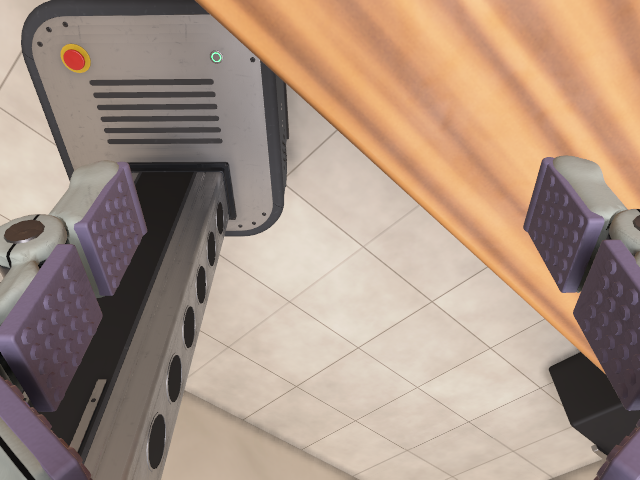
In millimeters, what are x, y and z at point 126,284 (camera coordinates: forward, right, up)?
(717, -270, -62)

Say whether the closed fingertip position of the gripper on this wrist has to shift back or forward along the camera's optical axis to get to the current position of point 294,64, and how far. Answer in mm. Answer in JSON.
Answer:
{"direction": "forward", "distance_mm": 206}

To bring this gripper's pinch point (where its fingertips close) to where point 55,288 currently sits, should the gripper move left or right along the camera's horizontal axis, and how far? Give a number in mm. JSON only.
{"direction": "left", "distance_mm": 55}

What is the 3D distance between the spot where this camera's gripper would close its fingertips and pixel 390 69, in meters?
0.23

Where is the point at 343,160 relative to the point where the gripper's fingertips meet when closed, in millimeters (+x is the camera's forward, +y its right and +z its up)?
(1096, 53, 178)

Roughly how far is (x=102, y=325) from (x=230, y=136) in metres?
0.41

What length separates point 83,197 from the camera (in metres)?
0.12

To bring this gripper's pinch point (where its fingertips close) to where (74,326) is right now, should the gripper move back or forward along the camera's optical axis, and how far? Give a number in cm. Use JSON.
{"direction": "back", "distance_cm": 3.4}

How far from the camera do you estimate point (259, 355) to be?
1701 millimetres

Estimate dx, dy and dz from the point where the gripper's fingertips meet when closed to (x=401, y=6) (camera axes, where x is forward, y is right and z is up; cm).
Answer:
(18.2, 4.7, 13.3)

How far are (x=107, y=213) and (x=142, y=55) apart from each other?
0.81m

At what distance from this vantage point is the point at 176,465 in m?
1.64

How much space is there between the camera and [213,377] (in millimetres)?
1781

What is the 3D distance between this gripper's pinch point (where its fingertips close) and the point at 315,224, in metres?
1.22

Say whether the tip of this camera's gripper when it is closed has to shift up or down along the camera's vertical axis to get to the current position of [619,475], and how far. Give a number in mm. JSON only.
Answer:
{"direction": "down", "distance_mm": 44}

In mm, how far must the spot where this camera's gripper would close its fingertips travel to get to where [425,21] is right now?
235

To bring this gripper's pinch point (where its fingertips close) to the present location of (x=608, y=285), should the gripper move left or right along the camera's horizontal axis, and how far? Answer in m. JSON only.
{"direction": "right", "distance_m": 0.054}

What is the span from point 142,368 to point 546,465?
2.05 metres

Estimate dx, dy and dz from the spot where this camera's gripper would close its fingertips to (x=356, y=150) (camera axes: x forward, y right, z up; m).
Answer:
(1.078, 0.083, 0.199)

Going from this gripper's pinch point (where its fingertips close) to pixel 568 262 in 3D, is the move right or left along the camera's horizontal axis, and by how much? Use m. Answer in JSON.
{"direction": "right", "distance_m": 0.054}
